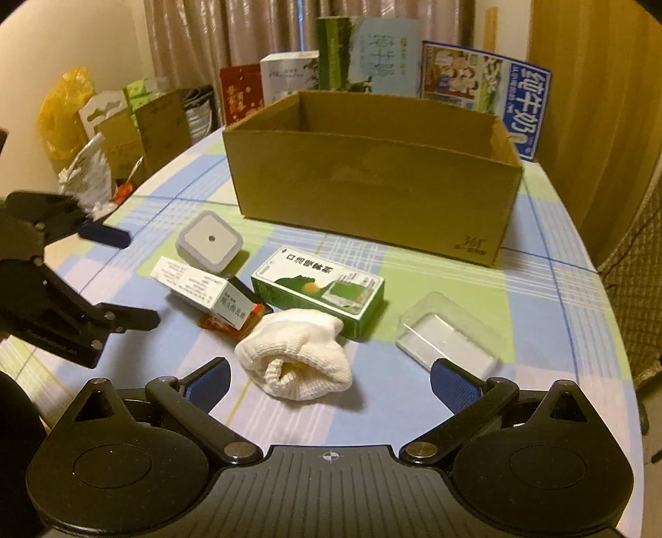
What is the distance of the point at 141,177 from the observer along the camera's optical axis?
3.515ft

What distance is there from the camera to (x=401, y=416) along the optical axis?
0.716 ft

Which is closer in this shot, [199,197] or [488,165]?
[488,165]

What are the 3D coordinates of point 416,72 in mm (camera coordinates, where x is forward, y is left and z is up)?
(488, -170, 422)

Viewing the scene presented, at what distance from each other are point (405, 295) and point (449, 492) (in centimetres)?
26.9

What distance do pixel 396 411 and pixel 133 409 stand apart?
0.636 feet

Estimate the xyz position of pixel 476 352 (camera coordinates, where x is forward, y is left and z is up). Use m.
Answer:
(0.254, -0.132, -0.060)

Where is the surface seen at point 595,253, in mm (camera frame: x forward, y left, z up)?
(734, -868, 107)

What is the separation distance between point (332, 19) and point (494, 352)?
24.58 inches

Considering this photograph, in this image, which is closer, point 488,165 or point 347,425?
point 347,425

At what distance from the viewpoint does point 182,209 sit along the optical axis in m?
0.443

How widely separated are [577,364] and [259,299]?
33.0 cm

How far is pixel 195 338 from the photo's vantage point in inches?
10.77

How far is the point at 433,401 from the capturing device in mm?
225

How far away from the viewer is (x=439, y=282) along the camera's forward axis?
1.039ft

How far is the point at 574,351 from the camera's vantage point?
24.0 centimetres

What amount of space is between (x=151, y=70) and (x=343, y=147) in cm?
202.9

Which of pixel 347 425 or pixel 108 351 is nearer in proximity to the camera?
pixel 347 425

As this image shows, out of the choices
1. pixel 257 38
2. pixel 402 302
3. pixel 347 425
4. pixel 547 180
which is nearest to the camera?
pixel 347 425

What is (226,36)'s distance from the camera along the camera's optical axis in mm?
1185

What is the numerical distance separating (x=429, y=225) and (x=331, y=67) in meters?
0.441

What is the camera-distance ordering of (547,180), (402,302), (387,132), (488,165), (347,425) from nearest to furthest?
(347,425) < (488,165) < (402,302) < (387,132) < (547,180)

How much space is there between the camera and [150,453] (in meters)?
0.049
